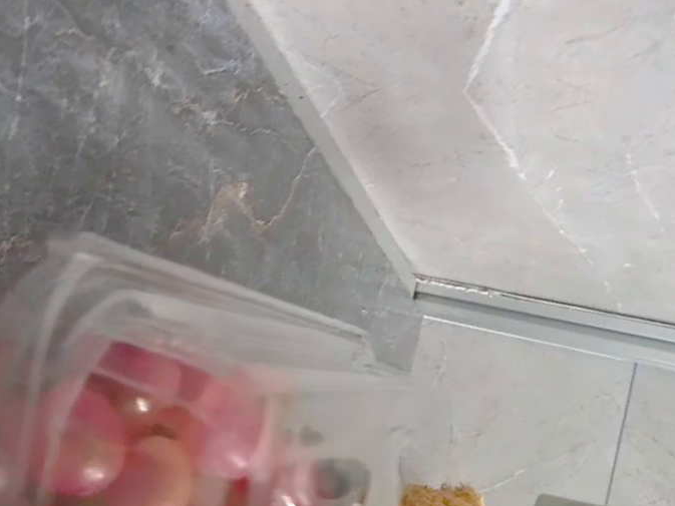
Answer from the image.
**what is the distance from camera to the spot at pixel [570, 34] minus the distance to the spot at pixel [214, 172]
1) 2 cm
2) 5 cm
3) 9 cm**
2

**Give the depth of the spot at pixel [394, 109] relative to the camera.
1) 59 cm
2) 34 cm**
2

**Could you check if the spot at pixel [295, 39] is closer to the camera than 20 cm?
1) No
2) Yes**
1

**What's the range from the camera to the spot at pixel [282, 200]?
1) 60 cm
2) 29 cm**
2

